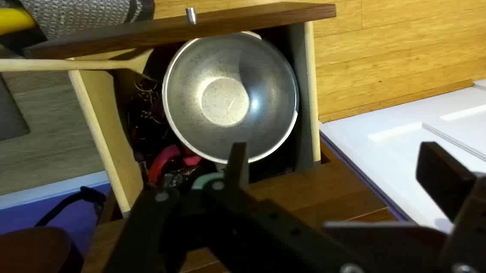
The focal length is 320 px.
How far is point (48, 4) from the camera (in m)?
0.916
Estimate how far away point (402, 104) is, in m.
1.677
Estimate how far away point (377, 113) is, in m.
1.630
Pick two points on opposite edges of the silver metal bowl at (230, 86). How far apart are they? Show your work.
True span: about 19.1 cm
Opposite edges: (164, 109), (297, 89)
Apparent span = sqrt((297 - 164)^2 + (109 - 89)^2) = 134 px
